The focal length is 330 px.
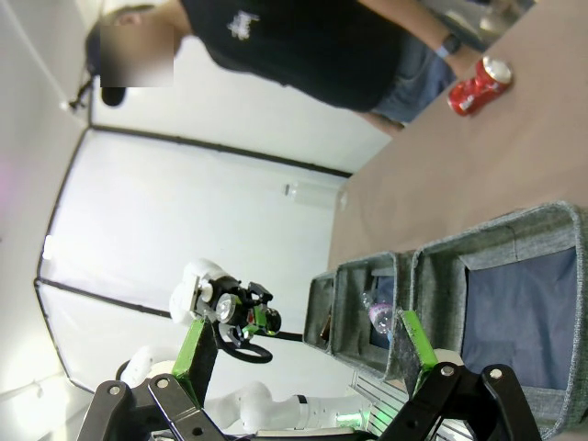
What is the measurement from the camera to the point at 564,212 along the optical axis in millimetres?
250

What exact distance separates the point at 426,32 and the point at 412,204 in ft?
1.240

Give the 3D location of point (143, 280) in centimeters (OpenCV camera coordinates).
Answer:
(-71.9, 25.5, 147.0)

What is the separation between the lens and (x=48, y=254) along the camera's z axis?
1399mm

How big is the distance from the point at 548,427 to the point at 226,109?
1.614m

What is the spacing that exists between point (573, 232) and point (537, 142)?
146mm

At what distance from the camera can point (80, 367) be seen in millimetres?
1583

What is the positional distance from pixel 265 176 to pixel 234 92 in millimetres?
460

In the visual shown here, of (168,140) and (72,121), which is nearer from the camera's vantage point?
(168,140)

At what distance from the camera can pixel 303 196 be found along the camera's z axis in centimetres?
170.0

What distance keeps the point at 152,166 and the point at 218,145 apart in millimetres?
368

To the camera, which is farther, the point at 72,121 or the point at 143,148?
the point at 72,121

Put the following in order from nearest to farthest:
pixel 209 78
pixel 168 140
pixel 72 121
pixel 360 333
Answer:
pixel 360 333 → pixel 209 78 → pixel 168 140 → pixel 72 121

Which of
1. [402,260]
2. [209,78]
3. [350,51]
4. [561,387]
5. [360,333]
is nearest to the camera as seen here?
[561,387]

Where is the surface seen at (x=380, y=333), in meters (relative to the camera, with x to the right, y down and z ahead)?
(0.189, 0.233, 0.690)

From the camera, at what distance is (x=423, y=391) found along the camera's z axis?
8.7 cm

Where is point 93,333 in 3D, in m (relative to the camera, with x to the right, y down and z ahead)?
(-1.063, 0.563, 1.478)

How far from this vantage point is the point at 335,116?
1.495 metres

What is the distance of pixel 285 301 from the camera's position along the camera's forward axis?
1.539 m

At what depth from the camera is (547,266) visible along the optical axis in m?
0.306

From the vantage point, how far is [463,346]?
429 mm

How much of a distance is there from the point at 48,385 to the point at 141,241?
1.749 metres
